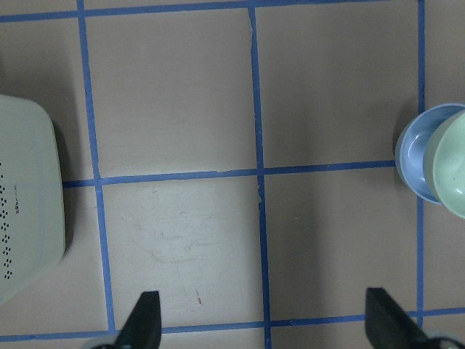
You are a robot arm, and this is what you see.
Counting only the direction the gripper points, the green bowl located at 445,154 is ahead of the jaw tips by 29cm.
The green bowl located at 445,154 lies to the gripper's right.
